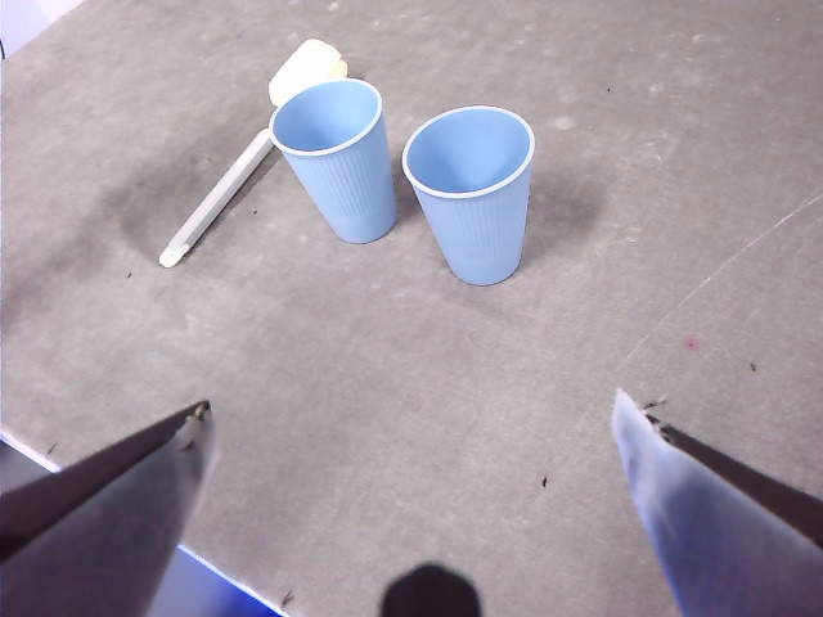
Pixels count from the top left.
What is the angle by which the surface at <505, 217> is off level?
~83°
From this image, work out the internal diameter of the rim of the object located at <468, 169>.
~75mm
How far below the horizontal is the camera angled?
~54°
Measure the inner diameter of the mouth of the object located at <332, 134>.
~71mm
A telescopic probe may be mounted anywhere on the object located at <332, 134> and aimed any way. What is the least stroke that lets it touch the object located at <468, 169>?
~30mm
